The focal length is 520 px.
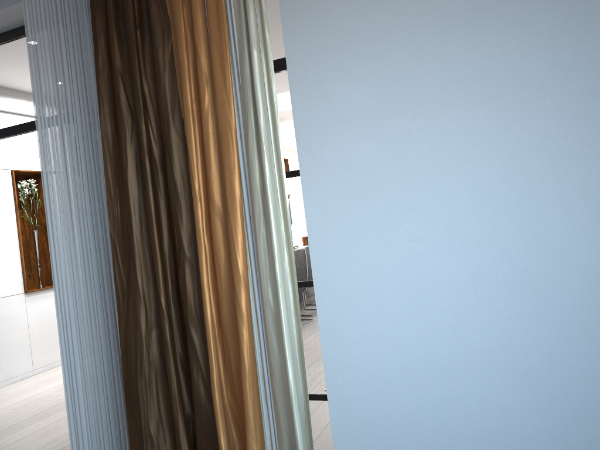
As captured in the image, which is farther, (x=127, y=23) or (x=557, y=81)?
(x=127, y=23)

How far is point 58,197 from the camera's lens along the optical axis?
259 cm

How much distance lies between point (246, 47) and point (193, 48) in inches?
10.6

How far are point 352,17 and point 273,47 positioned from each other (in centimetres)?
50

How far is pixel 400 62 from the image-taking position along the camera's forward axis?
1.99 m

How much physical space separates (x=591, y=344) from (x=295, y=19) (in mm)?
1656

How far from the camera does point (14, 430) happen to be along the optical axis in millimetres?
4164

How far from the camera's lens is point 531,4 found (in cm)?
182

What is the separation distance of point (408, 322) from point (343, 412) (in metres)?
0.47

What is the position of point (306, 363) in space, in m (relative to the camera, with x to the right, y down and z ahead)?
(0.03, 0.71, 2.41)

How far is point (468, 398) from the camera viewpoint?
1936 mm

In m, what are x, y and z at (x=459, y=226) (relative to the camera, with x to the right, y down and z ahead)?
(0.59, 0.06, 1.93)

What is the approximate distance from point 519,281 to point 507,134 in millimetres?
529

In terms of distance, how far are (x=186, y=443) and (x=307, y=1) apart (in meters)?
1.91

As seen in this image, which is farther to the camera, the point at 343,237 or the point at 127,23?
the point at 127,23

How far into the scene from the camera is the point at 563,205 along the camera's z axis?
5.91ft

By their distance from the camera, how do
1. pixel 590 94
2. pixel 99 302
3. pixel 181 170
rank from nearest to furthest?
1. pixel 590 94
2. pixel 181 170
3. pixel 99 302

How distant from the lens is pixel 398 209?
2.01m

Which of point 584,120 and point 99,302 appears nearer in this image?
point 584,120

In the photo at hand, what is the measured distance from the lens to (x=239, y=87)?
7.20ft

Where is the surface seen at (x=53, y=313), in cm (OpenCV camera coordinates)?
(-301, 125, 633)

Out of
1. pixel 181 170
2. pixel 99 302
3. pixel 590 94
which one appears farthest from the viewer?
pixel 99 302

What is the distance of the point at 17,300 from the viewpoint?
590 centimetres
